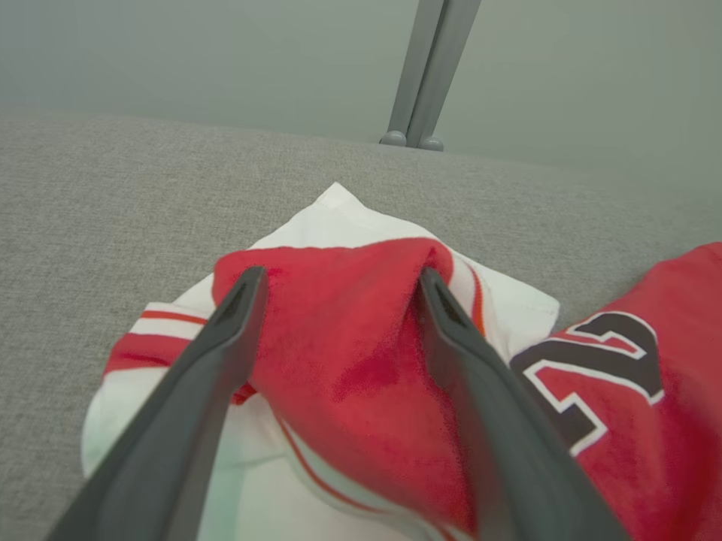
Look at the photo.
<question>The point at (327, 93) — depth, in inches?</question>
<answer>~20.5 in</answer>
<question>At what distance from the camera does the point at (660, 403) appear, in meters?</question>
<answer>~0.134 m</answer>
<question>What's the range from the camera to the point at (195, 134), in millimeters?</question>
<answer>~251 mm</answer>
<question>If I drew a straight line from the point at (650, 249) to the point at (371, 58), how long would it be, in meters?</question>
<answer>~0.411 m</answer>
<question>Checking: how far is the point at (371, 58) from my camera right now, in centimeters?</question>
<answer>~49.5 cm</answer>
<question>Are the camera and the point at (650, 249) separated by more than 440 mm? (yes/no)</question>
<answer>no</answer>
